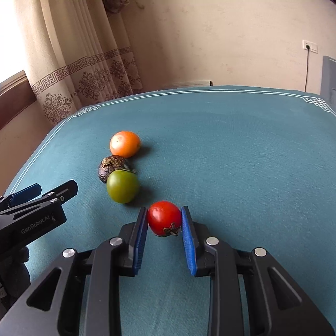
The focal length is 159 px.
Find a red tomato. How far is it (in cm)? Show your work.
Location: (164, 218)
Edges: (162, 200), (166, 236)
Size in pixels = √((166 − 162)² + (236 − 200)²) = 36 px
Real size ≈ 2.7 cm
Depth = focal length × real size / size in pixels = 159 × 2.7 / 36 = 11.9 cm
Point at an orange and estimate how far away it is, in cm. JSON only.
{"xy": [124, 143], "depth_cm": 19.3}
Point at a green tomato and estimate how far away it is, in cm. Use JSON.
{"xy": [122, 187], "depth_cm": 14.9}
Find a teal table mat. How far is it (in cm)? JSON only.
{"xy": [243, 155], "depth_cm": 17.5}
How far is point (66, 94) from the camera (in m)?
0.470
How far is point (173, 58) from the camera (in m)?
1.030
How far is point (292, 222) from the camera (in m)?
0.106
